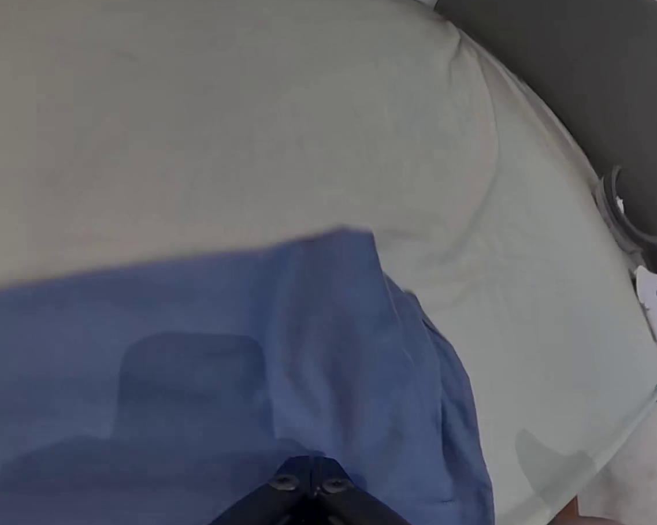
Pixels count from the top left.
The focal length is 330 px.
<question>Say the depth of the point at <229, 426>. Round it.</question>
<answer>That's 5 inches.</answer>
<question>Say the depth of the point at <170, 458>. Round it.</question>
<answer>That's 4 inches.</answer>
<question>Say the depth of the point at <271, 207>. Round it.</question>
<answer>That's 8 inches.</answer>
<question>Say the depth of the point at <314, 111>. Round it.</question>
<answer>That's 11 inches.</answer>
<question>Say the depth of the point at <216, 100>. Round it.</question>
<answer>That's 9 inches.</answer>
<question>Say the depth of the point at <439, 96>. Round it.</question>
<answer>That's 16 inches.</answer>
